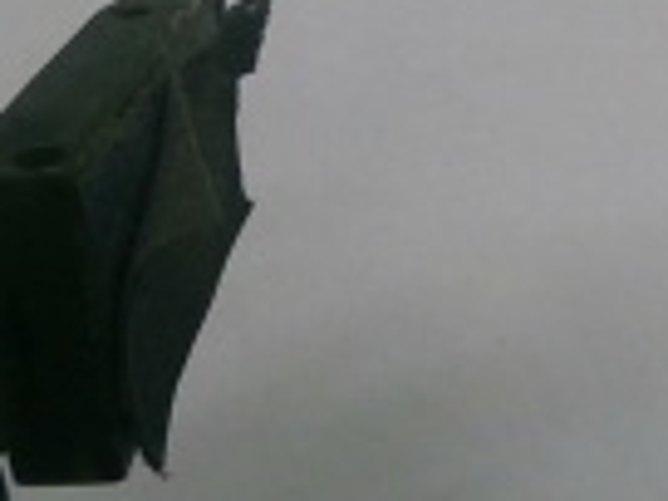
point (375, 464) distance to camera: 14 centimetres.
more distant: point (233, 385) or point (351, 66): Point (351, 66).
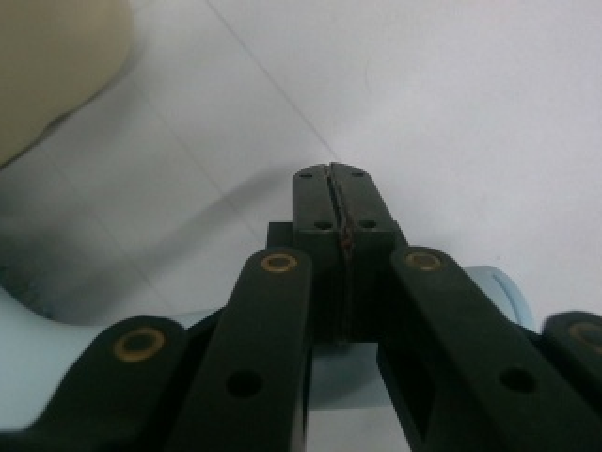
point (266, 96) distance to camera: 12 centimetres.
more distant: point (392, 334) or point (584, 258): Point (584, 258).
